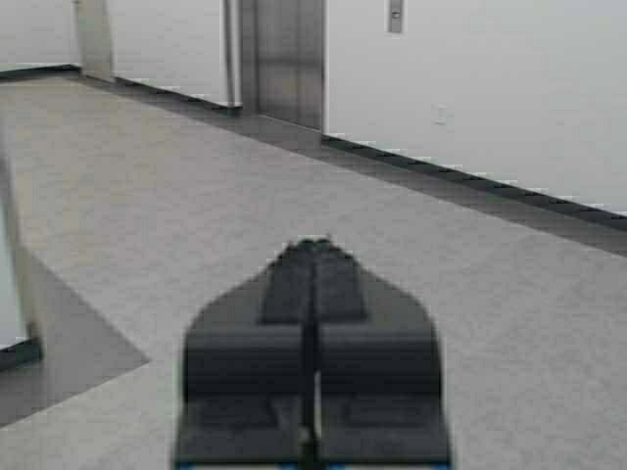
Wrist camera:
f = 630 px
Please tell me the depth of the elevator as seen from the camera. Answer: roughly 485 centimetres
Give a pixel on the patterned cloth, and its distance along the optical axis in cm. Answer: I don't see any patterned cloth in this image.
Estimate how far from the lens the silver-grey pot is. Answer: No silver-grey pot in view, so I can't say.
